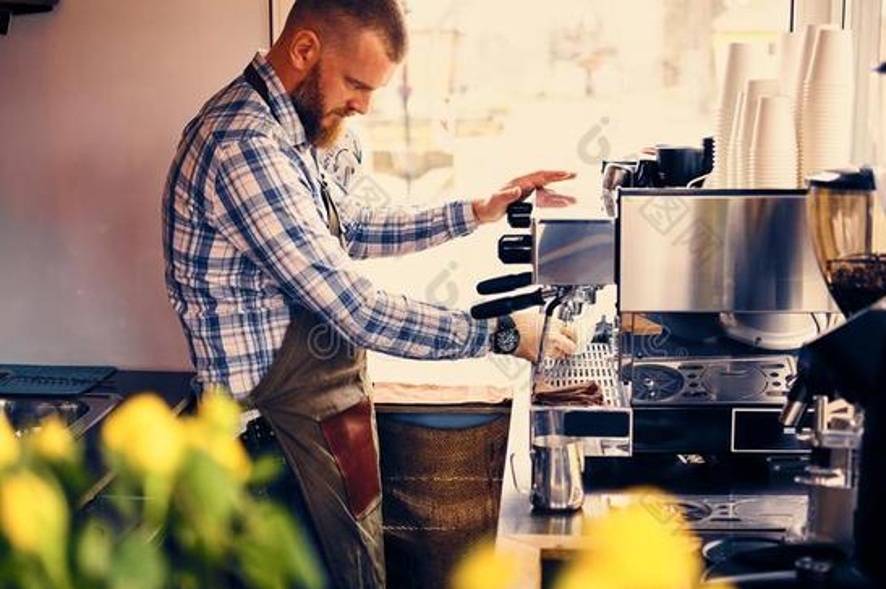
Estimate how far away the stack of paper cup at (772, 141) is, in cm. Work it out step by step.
Edges: (772, 95), (772, 189)
Real span ≈ 13.7 cm
Apparent span = 189 - 95 = 94 px
Focal length ≈ 1430 px
Distance = focal length · real span / apparent span = 1430 · 13.7 / 94 = 208.4 cm
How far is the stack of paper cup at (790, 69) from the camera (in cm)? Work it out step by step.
Edges: (796, 30), (787, 96)
Real span ≈ 11.1 cm
Apparent span = √((796 - 787)² + (96 - 30)²) = 67 px
Distance = focal length · real span / apparent span = 1430 · 11.1 / 67 = 236.9 cm
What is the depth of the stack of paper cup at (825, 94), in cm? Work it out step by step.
Edges: (827, 25), (821, 171)
Real span ≈ 21.6 cm
Apparent span = √((827 - 821)² + (171 - 25)²) = 146 px
Distance = focal length · real span / apparent span = 1430 · 21.6 / 146 = 211.6 cm
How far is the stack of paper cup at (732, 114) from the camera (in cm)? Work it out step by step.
Edges: (745, 40), (724, 188)
Real span ≈ 24.5 cm
Apparent span = √((745 - 724)² + (188 - 40)²) = 149 px
Distance = focal length · real span / apparent span = 1430 · 24.5 / 149 = 235.1 cm
